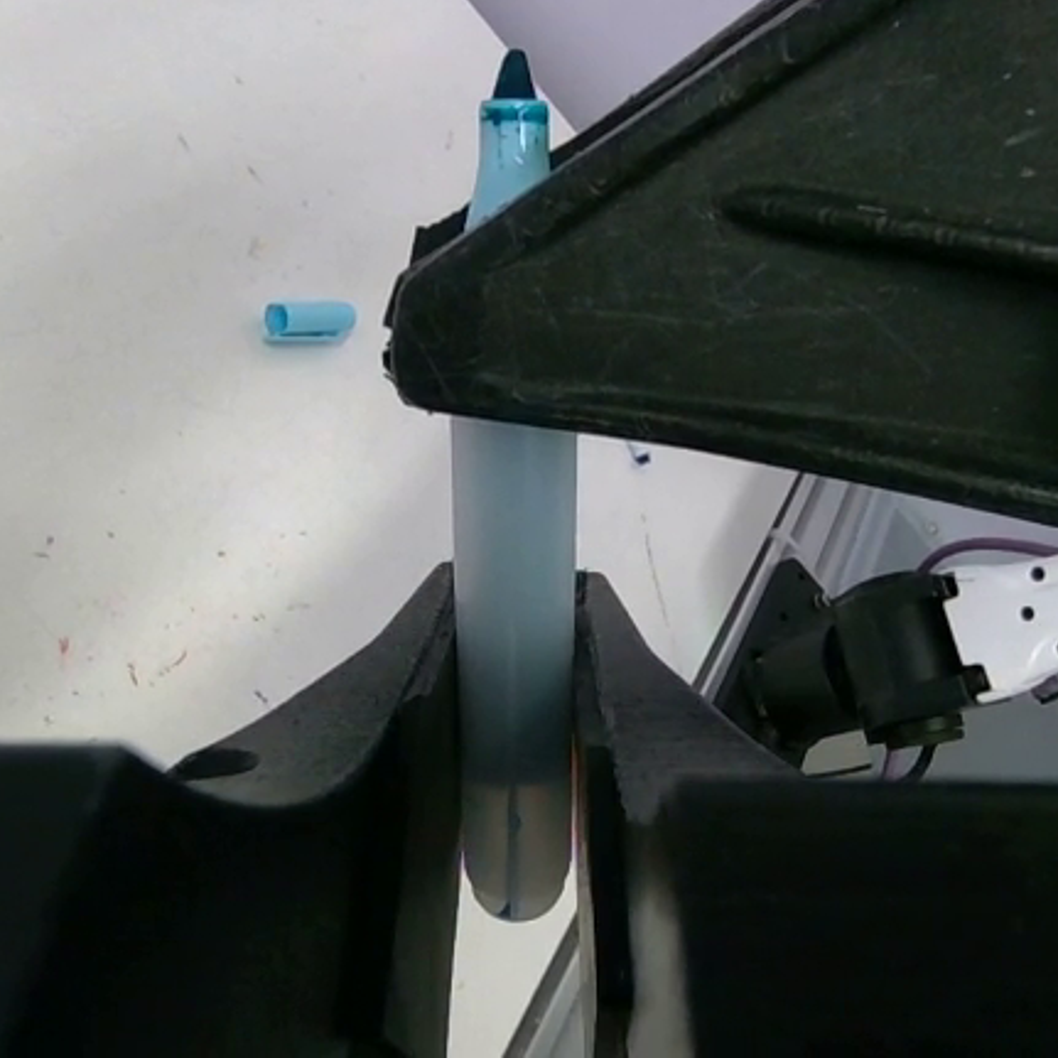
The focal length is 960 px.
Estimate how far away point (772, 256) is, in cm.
8.8
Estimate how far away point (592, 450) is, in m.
0.582
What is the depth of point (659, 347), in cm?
9.0
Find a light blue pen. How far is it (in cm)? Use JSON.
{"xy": [514, 497], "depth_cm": 10.4}
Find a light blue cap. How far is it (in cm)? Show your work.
Position in the image: (305, 322)
Edge pixels: (263, 322), (354, 322)
Apparent size = 354 - 263 = 91 px
Actual size: about 4.4 cm
Depth = focal length * actual size / apparent size = 960 * 4.4 / 91 = 46.4 cm
